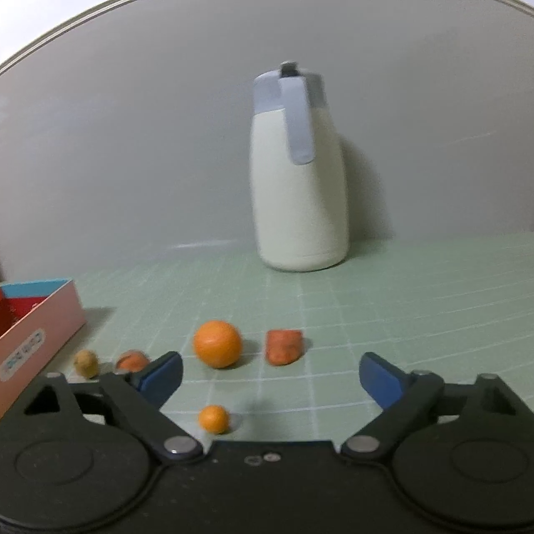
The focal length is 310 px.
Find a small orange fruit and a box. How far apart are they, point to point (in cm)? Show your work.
Small orange fruit: at (216, 340), depth ~ 22.9 cm
Box: at (25, 322), depth ~ 22.6 cm
Gap in the image plane ~ 19.6 cm
Depth gap = 22.9 - 22.6 = 0.3 cm
Total distance = sqrt(gap in the image plane**2 + depth gap**2) = sqrt(19.6**2 + 0.3**2) = 19.6 cm
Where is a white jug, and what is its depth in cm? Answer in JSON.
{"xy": [283, 186], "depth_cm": 35.9}
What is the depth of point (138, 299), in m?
0.380
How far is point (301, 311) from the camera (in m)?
0.314
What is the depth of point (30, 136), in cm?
45.7
